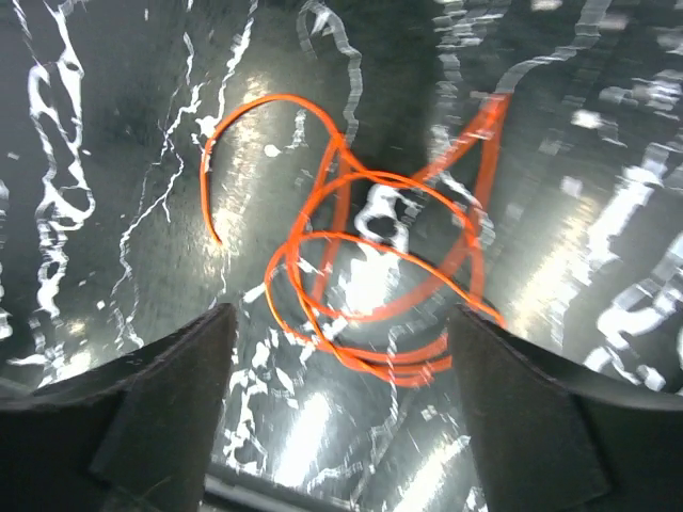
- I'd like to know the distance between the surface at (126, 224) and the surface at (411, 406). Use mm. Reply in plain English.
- The 3D distance between the surface at (126, 224) and the surface at (411, 406) comes to 181 mm.
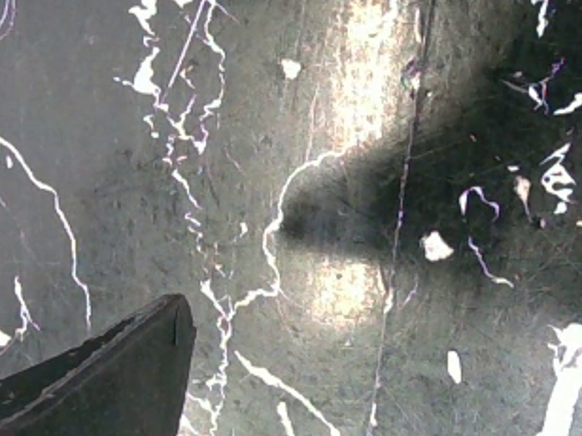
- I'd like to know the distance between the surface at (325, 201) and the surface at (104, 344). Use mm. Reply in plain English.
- The 3D distance between the surface at (325, 201) and the surface at (104, 344) comes to 62 mm.
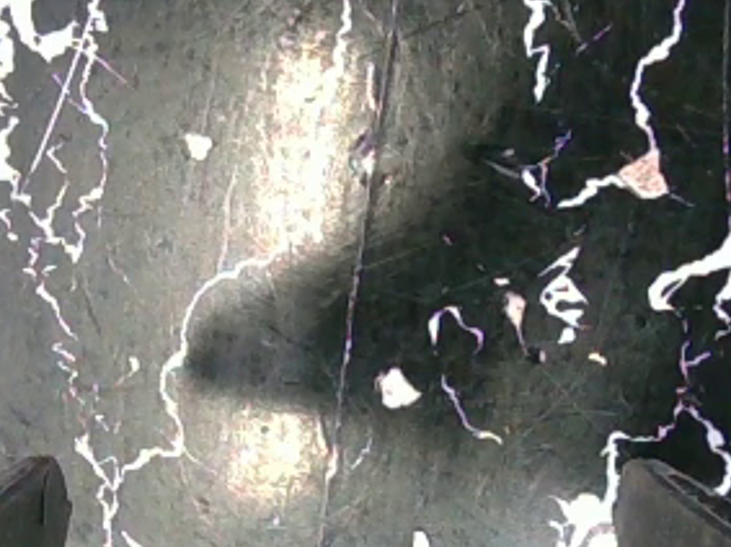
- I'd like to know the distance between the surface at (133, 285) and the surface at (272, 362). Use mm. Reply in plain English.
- The 3D distance between the surface at (133, 285) and the surface at (272, 362) comes to 27 mm.
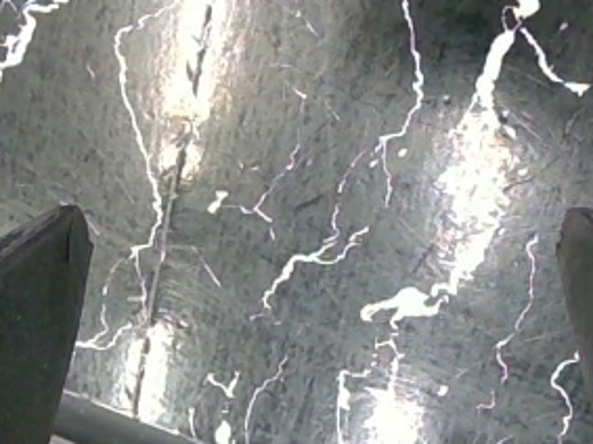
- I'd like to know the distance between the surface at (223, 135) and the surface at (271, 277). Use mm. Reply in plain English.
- The 3D distance between the surface at (223, 135) and the surface at (271, 277) comes to 46 mm.
